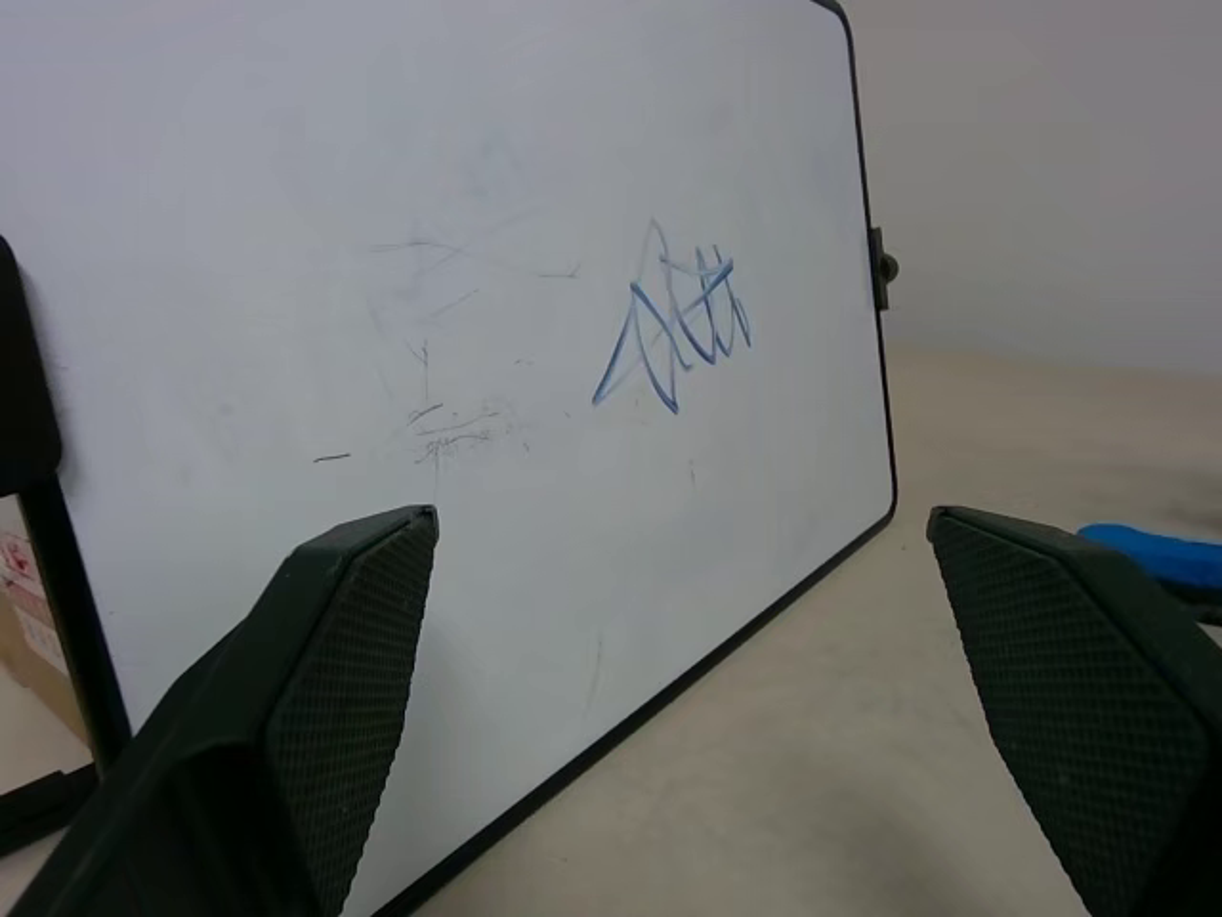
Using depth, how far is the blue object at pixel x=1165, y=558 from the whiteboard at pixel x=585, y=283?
Best guess: 22cm.
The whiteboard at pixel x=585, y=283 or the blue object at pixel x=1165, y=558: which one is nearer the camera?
Going with the whiteboard.
